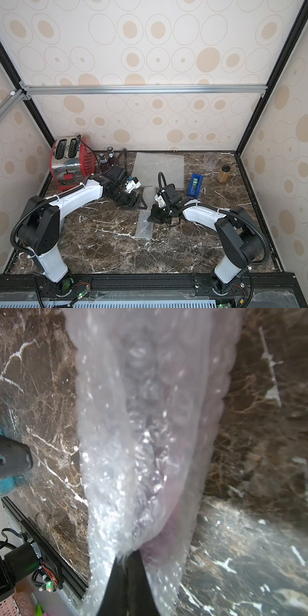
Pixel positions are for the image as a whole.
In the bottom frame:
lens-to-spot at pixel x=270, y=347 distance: 3.4 inches
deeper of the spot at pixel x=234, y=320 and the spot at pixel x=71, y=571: the spot at pixel x=71, y=571
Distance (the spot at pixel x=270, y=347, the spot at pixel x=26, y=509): 19.9 inches
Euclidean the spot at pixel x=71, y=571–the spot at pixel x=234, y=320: 15.2 inches
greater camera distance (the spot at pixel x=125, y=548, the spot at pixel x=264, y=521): the spot at pixel x=264, y=521
